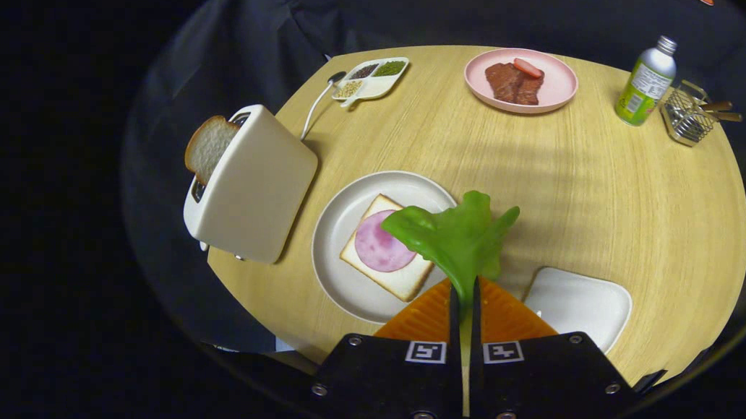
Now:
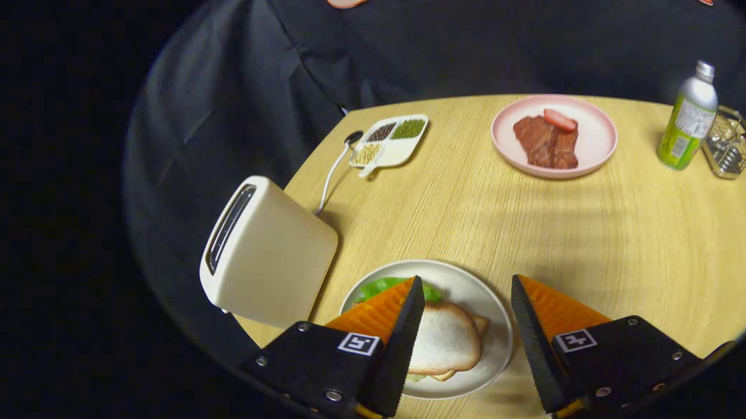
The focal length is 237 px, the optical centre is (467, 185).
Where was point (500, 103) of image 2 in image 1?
[476, 52]
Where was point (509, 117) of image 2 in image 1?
[482, 62]
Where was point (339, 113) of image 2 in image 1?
[322, 60]
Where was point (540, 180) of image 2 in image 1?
[503, 114]
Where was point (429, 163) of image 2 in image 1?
[406, 96]
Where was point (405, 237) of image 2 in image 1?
[379, 157]
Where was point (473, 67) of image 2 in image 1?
[456, 20]
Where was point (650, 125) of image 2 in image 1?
[613, 84]
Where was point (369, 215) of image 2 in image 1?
[348, 141]
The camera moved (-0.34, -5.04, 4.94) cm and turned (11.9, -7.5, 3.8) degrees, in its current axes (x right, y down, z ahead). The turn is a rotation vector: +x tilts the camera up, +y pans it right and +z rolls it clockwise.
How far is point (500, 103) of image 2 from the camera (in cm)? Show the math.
In image 1: (476, 52)
Lens distortion: too large to triangulate
Depth ≈ 48.9 cm
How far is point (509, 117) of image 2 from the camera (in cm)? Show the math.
In image 1: (482, 62)
Lens distortion: too large to triangulate
Depth ≈ 41.6 cm
